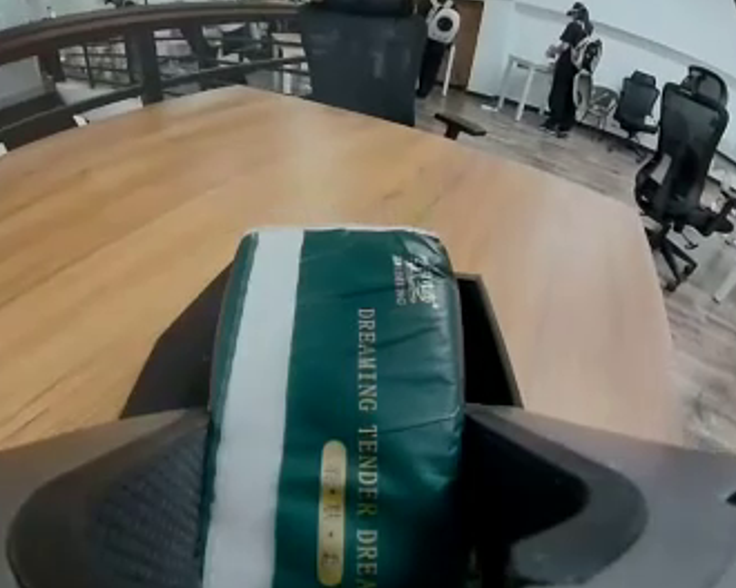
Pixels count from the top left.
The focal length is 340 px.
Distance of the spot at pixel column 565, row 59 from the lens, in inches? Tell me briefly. The range from the camera to the spot at pixel column 565, row 59 is 119.4in.
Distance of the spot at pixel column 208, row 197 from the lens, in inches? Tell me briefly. The range from the camera to the spot at pixel column 208, row 197 is 14.2in.
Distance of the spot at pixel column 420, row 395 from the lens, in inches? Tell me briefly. The range from the camera to the spot at pixel column 420, row 395 is 2.9in.
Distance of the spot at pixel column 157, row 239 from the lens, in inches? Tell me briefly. The range from the camera to the spot at pixel column 157, row 239 is 11.6in.
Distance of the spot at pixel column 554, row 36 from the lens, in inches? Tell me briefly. The range from the camera to the spot at pixel column 554, row 36 is 137.5in.
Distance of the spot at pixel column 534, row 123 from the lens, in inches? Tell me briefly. The range from the camera to the spot at pixel column 534, row 123 is 151.4in.
